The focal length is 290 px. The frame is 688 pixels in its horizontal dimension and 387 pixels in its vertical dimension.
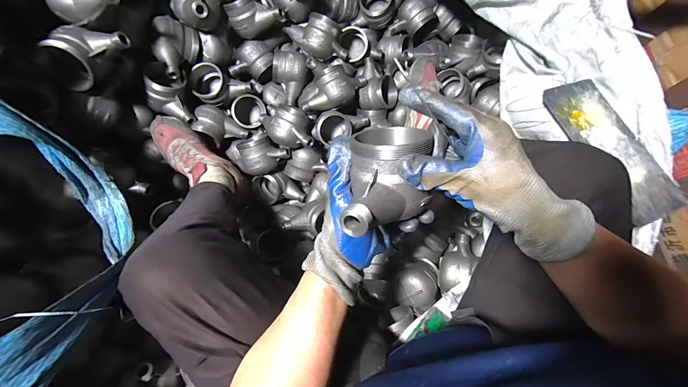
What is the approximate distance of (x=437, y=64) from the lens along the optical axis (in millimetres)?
723

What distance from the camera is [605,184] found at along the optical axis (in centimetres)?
36.7

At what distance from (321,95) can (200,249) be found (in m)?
0.461

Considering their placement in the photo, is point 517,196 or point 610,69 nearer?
point 517,196

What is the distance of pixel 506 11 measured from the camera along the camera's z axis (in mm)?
523

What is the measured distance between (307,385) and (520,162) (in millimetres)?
265

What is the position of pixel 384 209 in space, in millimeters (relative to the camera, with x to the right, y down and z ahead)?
(35, 14, 250)

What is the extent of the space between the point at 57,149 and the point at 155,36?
0.310 m

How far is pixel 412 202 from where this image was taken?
0.884 ft

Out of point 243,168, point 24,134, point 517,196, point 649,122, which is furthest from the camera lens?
point 243,168

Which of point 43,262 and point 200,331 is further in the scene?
point 43,262

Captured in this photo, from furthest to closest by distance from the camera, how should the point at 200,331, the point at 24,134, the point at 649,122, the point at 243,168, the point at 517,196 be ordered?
the point at 243,168
the point at 649,122
the point at 24,134
the point at 200,331
the point at 517,196

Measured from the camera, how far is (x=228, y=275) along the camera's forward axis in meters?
0.311

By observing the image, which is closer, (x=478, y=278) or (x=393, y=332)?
(x=478, y=278)

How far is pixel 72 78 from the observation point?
493mm

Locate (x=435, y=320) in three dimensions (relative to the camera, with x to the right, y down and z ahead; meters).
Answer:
(0.143, 0.199, 0.459)

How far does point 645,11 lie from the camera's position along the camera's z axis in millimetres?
495

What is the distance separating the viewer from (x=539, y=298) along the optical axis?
1.193ft

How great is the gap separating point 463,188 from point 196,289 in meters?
0.266

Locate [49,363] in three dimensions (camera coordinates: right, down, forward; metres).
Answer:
(-0.311, 0.179, 0.309)

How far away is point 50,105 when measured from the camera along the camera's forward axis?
473 mm

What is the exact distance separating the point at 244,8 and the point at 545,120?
0.617 meters

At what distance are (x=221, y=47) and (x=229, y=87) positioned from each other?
0.274 feet
